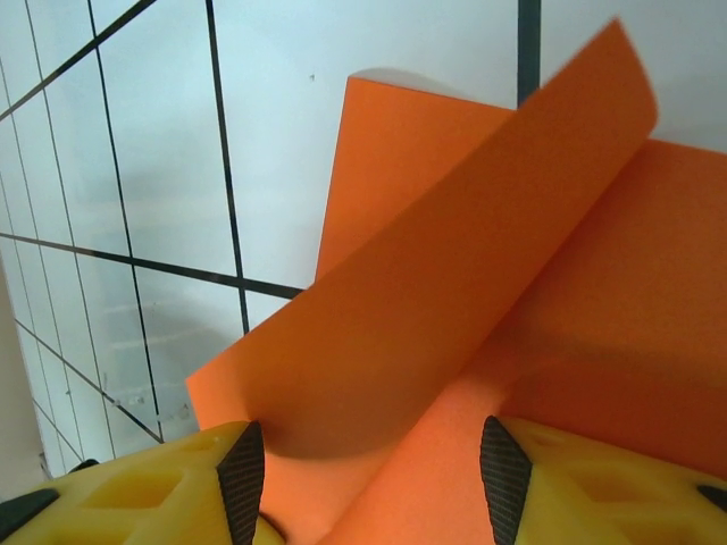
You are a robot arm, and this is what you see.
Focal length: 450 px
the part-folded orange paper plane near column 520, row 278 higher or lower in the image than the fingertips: Higher.
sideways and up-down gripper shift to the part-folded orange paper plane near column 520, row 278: Right: 2cm; up: 4cm.
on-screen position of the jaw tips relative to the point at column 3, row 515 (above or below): Above.
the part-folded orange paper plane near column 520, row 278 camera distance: 8cm.
